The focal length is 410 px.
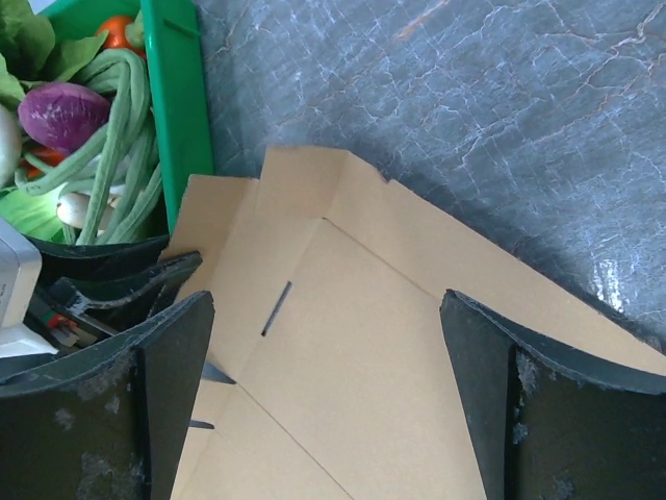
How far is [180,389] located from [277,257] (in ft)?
0.72

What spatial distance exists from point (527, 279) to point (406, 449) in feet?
0.50

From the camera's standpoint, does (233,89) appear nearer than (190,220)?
No

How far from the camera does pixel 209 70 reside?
357mm

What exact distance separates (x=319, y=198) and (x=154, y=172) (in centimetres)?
13.1

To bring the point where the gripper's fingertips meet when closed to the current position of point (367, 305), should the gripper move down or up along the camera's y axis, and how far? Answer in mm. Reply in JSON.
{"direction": "down", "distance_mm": 23}

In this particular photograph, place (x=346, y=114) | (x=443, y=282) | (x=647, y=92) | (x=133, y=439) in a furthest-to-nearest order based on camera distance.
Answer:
(x=346, y=114), (x=443, y=282), (x=647, y=92), (x=133, y=439)

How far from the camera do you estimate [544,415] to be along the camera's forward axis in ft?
0.26

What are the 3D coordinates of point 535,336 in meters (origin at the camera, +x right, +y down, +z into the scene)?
(0.050, 0.021, 0.099)

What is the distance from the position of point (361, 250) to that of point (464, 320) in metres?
0.18

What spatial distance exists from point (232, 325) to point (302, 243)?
11.2 cm

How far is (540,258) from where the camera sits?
0.24 metres

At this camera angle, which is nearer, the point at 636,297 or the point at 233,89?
the point at 636,297

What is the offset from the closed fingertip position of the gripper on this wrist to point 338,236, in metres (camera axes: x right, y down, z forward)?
(0.008, -0.029, 0.160)

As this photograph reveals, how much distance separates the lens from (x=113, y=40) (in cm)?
33.7

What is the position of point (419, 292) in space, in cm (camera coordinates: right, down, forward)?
(6.1, 2.9, 28.1)

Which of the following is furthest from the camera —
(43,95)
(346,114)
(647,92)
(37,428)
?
(43,95)

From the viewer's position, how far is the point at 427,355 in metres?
0.28

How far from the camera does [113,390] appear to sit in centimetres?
8.3

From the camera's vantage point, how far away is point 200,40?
14.12 inches

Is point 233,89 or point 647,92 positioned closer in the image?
point 647,92

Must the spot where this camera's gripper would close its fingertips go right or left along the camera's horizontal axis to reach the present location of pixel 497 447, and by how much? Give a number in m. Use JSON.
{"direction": "right", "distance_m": 0.044}

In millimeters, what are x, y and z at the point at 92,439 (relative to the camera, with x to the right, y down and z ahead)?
(-45, 35, 75)

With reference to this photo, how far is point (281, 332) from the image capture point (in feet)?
1.14

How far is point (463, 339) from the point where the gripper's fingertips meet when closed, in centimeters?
5.0

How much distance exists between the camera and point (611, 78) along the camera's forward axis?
21.7 cm
